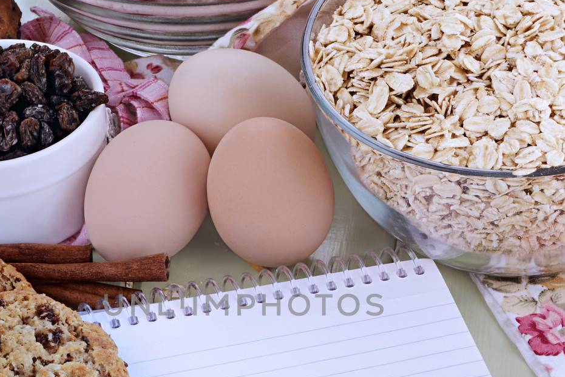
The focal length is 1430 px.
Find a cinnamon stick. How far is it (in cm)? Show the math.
Pixel: (101, 270)
Edge pixels: (21, 274), (167, 268)
Span in pixels = √((167 − 21)² + (274 − 268)²) = 146 px
True span ≈ 5.8 cm
Depth = focal length × true span ÷ span in pixels = 1430 × 5.8 ÷ 146 = 56.8 cm
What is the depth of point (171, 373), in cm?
54.2
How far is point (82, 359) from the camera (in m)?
0.519
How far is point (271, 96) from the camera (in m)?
0.593
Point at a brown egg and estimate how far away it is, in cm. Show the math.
Pixel: (270, 192)
Edge pixels: (252, 120), (287, 264)
Span in pixels = √((287 − 252)² + (264 − 120)²) = 148 px
True span ≈ 5.8 cm
Depth = focal length × true span ÷ span in pixels = 1430 × 5.8 ÷ 148 = 56.0 cm
